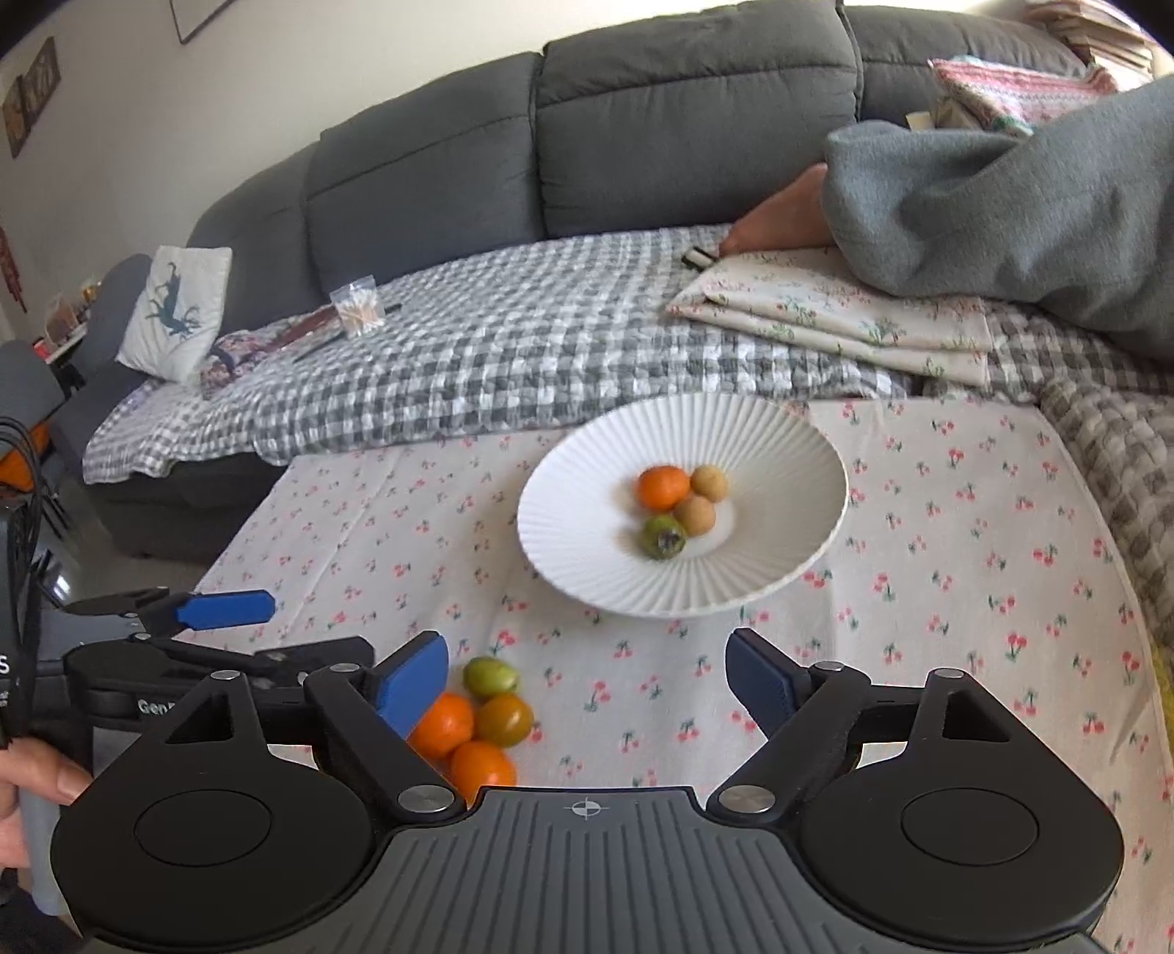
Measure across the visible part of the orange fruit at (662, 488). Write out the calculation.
Physical span ≈ 3.7 cm
Edges: (636, 488), (690, 488)
Apparent span = 690 - 636 = 54 px
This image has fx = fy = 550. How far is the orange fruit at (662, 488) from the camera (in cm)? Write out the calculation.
Distance = focal length × physical span / apparent span = 550 × 3.7 / 54 = 37.7 cm
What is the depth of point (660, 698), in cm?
28.5
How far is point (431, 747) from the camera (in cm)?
26.7
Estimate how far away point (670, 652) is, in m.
0.309
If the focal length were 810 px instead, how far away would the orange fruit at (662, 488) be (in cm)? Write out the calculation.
Distance = focal length × physical span / apparent span = 810 × 3.7 / 54 = 55.5 cm
